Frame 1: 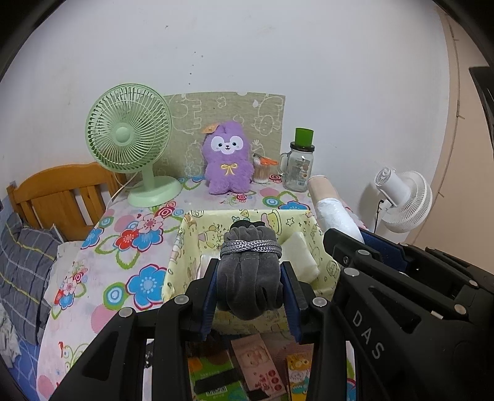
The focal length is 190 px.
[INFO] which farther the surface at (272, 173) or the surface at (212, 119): surface at (272, 173)
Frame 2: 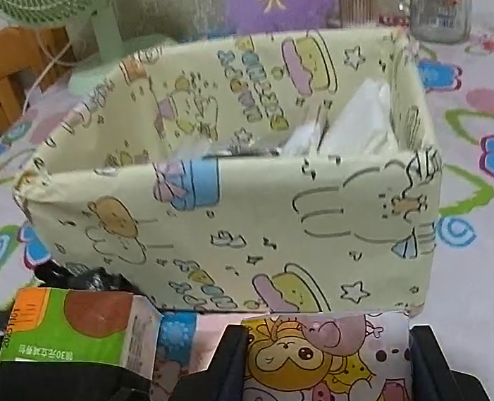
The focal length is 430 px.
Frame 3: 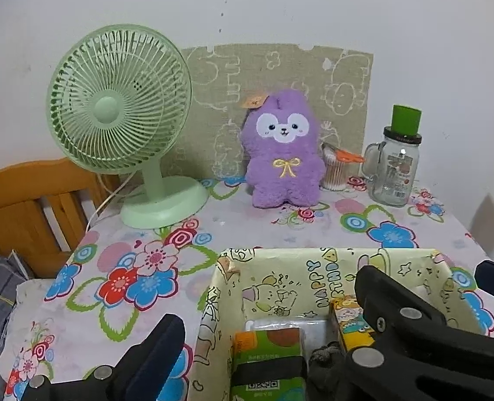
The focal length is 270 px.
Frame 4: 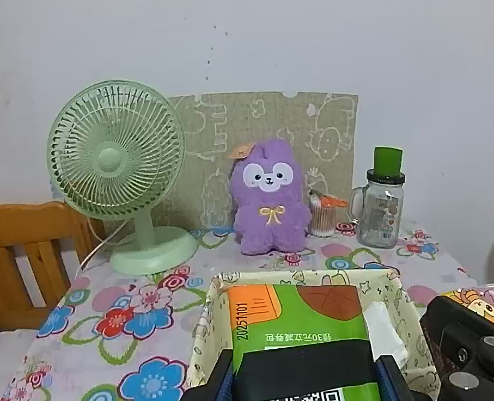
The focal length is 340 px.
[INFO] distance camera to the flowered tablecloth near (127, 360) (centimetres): 36.2
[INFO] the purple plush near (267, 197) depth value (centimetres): 59.9
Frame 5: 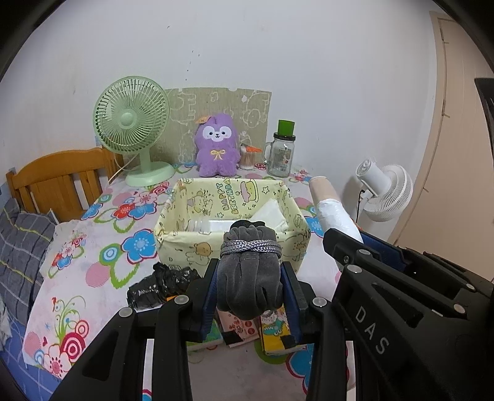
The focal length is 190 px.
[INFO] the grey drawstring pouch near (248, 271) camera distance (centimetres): 10.1
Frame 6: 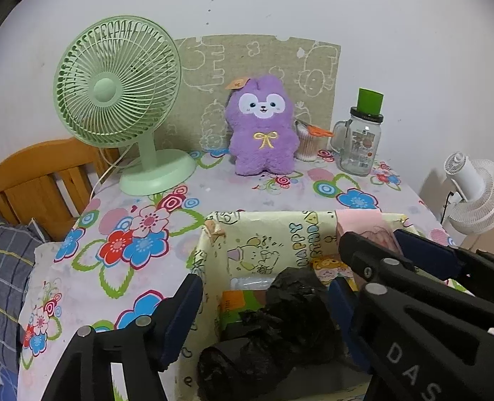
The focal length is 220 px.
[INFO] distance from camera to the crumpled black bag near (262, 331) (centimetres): 11.4
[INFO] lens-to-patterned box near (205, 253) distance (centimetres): 15.7
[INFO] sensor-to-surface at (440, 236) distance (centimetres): 28.2
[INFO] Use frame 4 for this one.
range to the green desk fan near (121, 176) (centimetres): 46.8
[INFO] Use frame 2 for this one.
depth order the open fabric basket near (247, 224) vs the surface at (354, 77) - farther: surface at (354, 77)
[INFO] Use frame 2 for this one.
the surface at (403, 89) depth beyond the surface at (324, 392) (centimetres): 10.3
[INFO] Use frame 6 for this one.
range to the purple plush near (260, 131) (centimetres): 40.1
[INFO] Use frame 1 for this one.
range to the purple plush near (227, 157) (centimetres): 50.3
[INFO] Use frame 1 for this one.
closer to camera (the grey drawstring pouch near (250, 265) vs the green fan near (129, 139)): grey drawstring pouch
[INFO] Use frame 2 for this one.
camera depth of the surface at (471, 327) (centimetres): 19.1
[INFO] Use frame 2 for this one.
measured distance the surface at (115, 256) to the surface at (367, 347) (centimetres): 14.3
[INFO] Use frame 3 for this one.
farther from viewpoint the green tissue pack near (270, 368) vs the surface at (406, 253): surface at (406, 253)
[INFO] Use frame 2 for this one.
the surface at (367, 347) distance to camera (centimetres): 10.5
